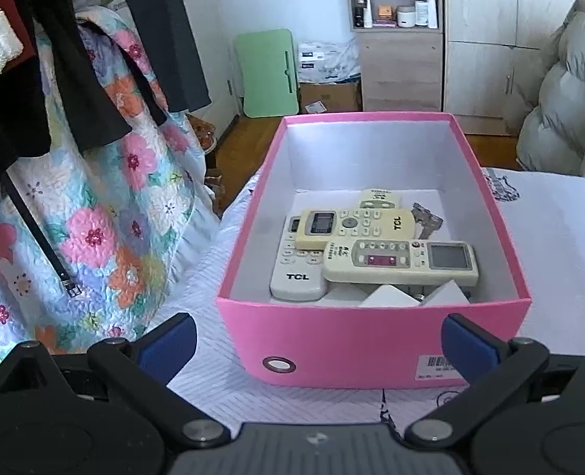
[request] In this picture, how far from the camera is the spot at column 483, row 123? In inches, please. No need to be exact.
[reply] 76 in
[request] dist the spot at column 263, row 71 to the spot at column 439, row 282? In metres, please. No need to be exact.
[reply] 2.32 m
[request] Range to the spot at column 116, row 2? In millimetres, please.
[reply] 888 mm
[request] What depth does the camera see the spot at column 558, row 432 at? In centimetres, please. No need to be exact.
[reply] 5 cm
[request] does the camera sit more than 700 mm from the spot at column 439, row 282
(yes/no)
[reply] No
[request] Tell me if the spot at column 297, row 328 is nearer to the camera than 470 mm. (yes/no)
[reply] Yes
